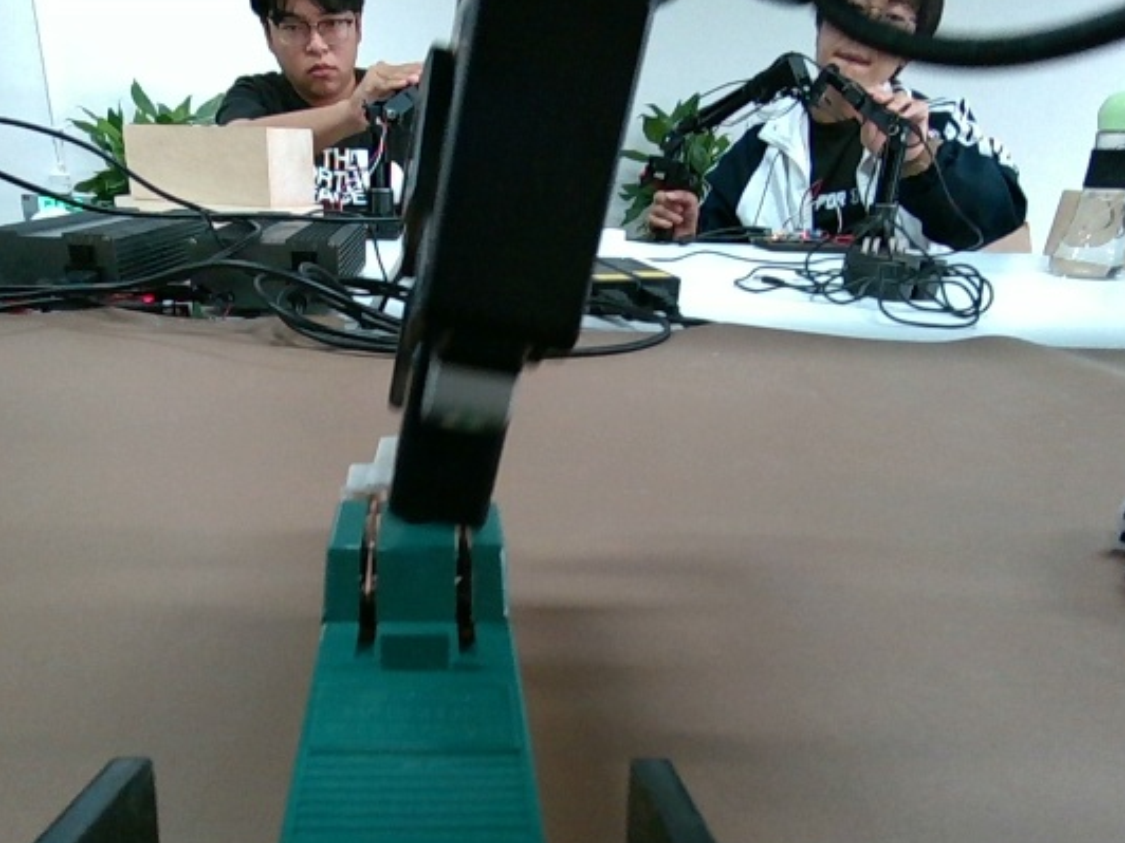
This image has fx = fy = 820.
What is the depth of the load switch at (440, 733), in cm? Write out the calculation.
Real size ≈ 4.3 cm
Edges: (300, 728), (528, 737)
Apparent size = √((528 - 300)² + (737 - 728)²) = 228 px
Depth = focal length × real size / apparent size = 820 × 4.3 / 228 = 15.5 cm
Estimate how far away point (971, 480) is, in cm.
36.2
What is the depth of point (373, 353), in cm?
53.5
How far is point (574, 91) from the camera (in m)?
0.148
